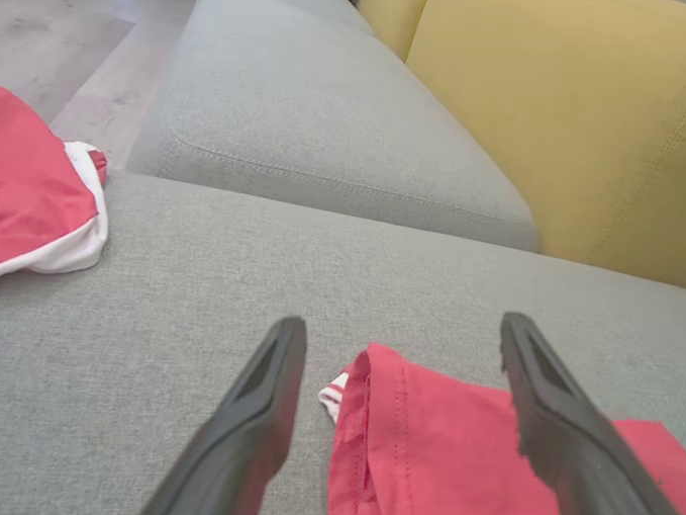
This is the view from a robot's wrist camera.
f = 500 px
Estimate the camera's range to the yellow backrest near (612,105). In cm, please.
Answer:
68.8 centimetres.
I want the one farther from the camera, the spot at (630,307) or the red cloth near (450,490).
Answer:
The spot at (630,307).
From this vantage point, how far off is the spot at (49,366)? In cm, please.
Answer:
23.0 centimetres.
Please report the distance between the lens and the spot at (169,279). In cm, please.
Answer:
30.0 centimetres.
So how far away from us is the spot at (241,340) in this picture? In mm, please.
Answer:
273 millimetres.
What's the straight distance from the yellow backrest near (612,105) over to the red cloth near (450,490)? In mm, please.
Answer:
684 millimetres.
